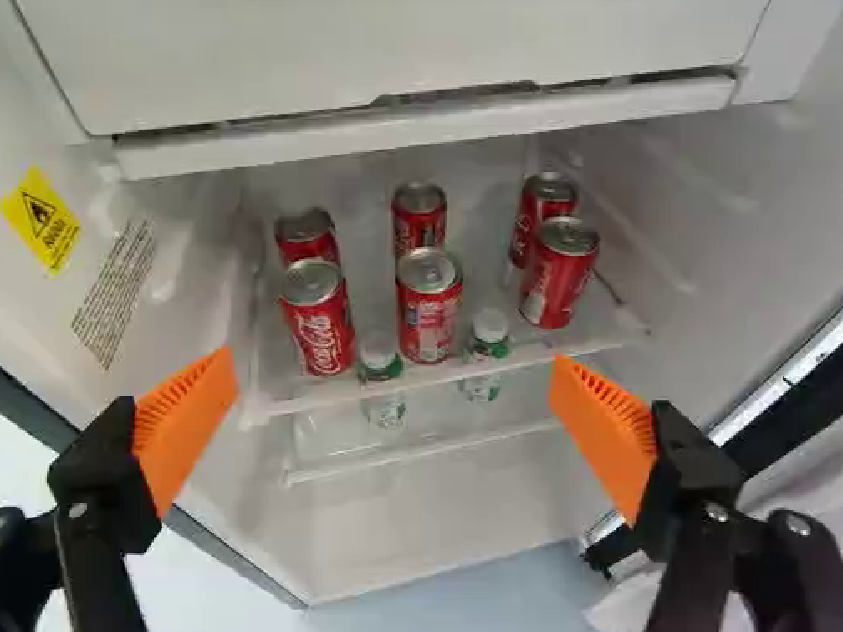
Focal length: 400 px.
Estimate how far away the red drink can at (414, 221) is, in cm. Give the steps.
Physical span ~ 5.3 cm
Opposite edges: (393, 221), (445, 221)
Span in pixels = 445 - 393 = 52 px
Depth = focal length * physical span / span in pixels = 400 * 5.3 / 52 = 40.8 cm
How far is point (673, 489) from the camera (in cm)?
10.7
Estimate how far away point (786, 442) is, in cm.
28.5
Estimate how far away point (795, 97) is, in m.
0.23
